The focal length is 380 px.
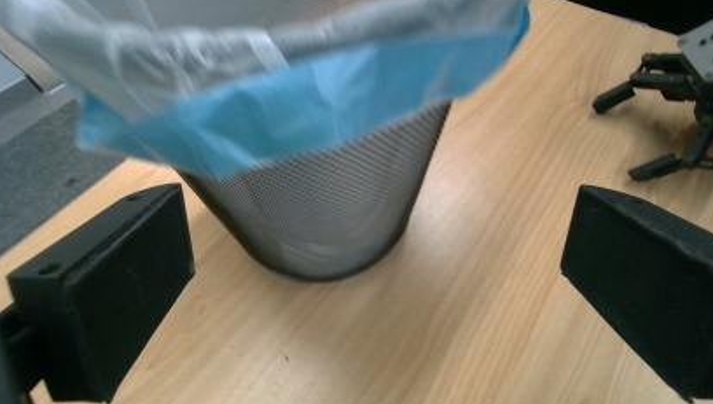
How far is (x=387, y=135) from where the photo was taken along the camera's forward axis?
19.8 centimetres

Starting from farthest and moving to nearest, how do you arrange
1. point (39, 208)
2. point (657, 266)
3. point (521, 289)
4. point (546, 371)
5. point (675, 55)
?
point (39, 208) → point (675, 55) → point (521, 289) → point (546, 371) → point (657, 266)

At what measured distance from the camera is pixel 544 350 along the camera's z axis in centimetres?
31.9

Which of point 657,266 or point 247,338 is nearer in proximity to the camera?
point 657,266

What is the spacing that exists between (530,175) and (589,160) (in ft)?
0.236

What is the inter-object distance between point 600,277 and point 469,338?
0.884 ft

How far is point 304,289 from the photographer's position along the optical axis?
0.352 metres

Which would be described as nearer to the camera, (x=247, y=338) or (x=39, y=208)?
(x=247, y=338)

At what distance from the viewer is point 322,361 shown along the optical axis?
12.63 inches

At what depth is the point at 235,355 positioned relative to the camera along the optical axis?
1.062ft

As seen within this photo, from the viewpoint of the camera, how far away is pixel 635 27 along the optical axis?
0.517 metres

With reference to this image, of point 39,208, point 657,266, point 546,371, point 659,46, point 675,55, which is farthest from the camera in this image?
point 39,208

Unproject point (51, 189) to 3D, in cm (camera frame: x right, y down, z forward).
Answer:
(-100.1, -4.0, 122.5)

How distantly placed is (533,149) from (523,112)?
0.055 m

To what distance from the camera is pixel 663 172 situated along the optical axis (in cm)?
37.1

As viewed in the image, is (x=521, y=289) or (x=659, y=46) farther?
(x=659, y=46)

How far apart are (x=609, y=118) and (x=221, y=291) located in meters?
0.468

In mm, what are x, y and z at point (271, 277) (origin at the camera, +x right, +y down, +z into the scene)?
(-80, 71, 358)

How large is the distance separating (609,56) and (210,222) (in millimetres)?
533

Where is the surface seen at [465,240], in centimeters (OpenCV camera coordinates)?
(10.7, 3.8, 37.2)

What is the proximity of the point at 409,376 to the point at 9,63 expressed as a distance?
5.696 ft

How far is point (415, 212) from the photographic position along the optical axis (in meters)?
0.390

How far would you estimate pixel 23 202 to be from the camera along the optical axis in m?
1.202
